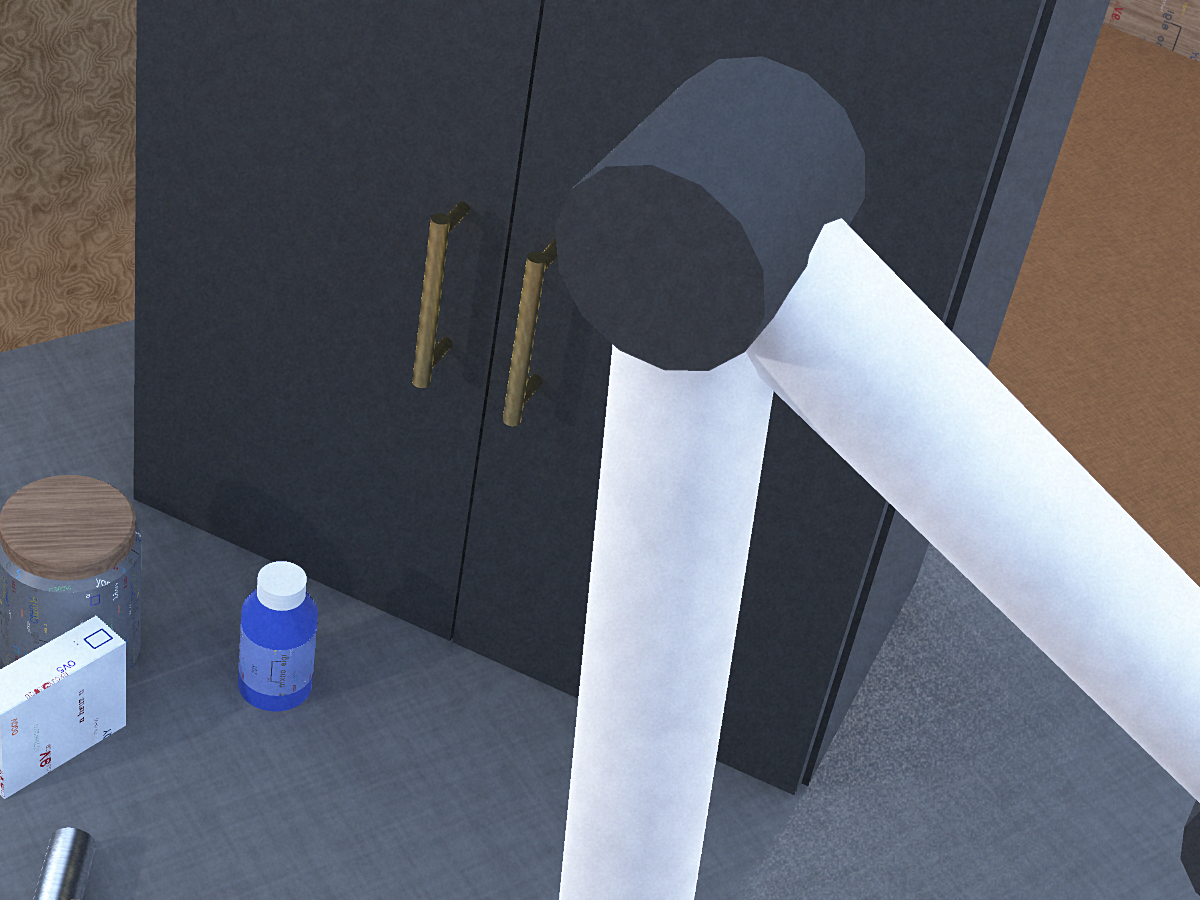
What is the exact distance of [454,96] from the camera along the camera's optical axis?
1.224 m

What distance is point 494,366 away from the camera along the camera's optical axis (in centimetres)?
132.6

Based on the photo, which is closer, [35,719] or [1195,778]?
[1195,778]

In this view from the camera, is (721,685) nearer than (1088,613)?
No

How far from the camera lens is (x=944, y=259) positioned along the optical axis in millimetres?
1149

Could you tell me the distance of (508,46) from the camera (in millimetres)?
1189

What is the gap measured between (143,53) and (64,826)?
0.460 m

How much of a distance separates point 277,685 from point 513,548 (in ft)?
0.563

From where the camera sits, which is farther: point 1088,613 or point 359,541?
point 359,541

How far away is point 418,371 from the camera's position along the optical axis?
130.4 cm

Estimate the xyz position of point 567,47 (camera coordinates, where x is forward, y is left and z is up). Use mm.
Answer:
(1173, 17, 212)

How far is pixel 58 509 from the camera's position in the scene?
4.467ft

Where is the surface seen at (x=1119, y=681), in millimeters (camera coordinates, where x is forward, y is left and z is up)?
(724, -169, -75)

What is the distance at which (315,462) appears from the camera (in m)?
1.441

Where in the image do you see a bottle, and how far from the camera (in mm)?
(277,639), 1377 mm

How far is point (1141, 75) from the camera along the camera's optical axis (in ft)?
12.117

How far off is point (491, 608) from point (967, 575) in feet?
2.492

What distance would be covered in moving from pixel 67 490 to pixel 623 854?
2.198ft
